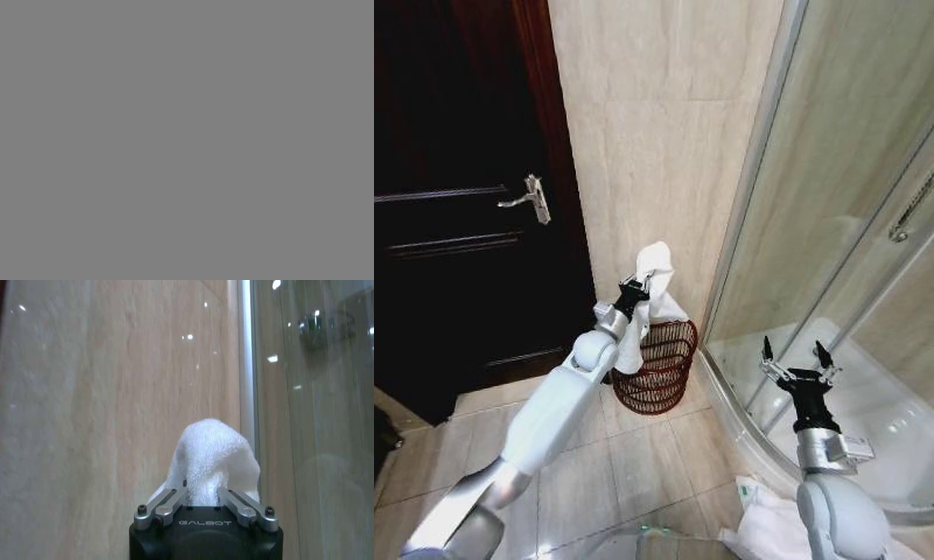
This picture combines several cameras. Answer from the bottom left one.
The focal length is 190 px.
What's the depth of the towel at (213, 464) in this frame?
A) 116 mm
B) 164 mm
B
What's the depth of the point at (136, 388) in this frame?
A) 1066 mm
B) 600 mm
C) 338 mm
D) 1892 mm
C
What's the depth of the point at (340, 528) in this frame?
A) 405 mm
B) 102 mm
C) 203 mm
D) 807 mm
A
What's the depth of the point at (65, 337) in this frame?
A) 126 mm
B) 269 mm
B
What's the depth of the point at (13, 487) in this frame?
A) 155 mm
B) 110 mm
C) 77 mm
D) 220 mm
D
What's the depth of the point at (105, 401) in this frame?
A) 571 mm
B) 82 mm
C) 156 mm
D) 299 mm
D
